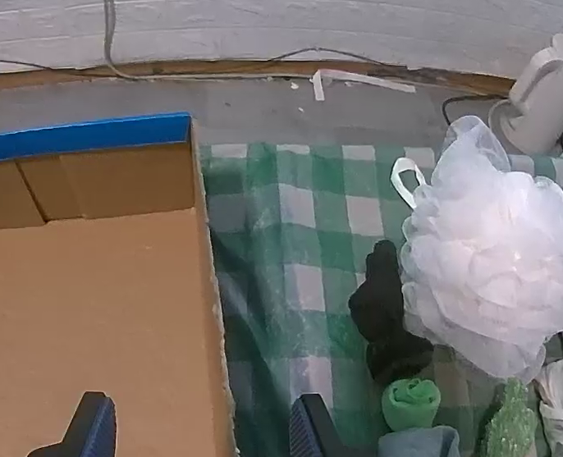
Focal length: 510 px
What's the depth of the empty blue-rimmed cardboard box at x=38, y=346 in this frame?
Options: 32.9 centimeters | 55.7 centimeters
32.9 centimeters
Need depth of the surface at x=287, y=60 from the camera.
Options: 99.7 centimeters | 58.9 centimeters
99.7 centimeters
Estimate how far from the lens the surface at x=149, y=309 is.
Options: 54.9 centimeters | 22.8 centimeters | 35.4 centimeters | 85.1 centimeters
35.4 centimeters
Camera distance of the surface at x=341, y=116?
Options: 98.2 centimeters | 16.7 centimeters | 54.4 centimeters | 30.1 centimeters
98.2 centimeters
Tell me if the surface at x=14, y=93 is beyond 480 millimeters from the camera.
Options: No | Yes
Yes
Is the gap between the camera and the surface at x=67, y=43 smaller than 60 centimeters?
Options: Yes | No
No
